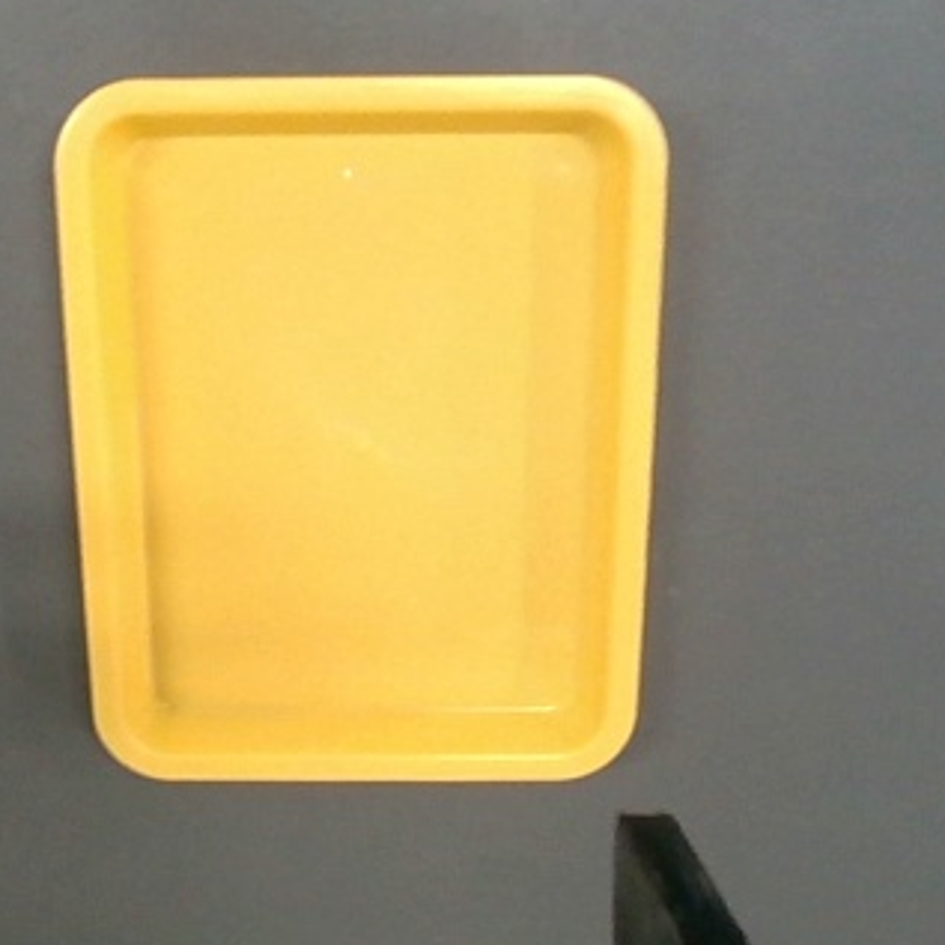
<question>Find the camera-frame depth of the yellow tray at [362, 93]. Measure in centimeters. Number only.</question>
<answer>49.8</answer>
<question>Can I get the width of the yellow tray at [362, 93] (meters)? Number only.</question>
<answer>0.268</answer>
